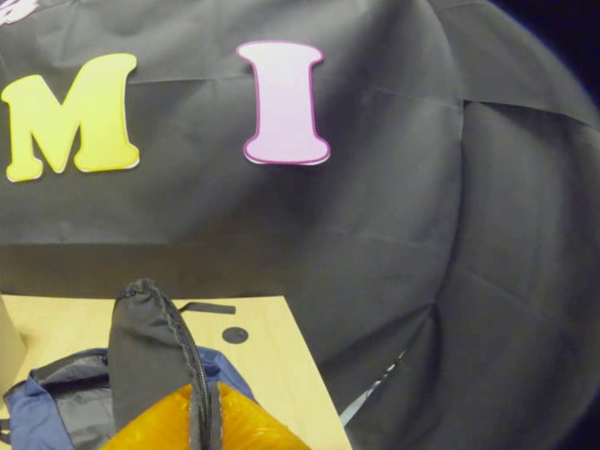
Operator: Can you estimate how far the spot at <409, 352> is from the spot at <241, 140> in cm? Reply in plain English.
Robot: Approximately 75.8 centimetres.
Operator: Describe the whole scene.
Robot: A light wooden surface holds a pile of fabric items in dark blue, black and shiny orange, with a small black disc lying behind them. Behind it hangs a large black sheet with a yellow letter M and a pale pink letter I on it.
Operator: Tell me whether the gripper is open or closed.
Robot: Can't tell from this view
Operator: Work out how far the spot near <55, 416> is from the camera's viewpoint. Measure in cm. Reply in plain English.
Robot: 22.0 centimetres, roughly.
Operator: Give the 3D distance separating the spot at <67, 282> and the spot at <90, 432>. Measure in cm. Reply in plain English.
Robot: 47.5 centimetres or so.
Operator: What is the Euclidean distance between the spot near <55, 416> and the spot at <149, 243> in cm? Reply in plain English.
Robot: Roughly 43.9 centimetres.
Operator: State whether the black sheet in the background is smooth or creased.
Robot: The black sheet is creased.
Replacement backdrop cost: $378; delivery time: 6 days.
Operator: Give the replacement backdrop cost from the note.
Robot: $378
